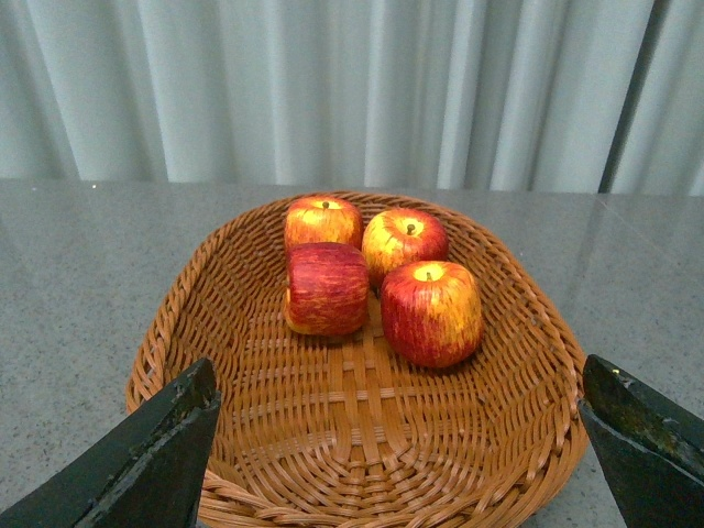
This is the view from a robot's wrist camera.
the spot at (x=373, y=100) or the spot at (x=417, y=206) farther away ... the spot at (x=373, y=100)
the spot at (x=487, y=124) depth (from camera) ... 25.2 in
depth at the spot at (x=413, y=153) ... 26.4 in
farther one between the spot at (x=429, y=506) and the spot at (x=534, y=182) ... the spot at (x=534, y=182)
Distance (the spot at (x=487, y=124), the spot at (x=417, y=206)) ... 12.1 in
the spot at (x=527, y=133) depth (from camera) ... 24.4 in
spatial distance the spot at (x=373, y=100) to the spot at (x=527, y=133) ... 8.8 in
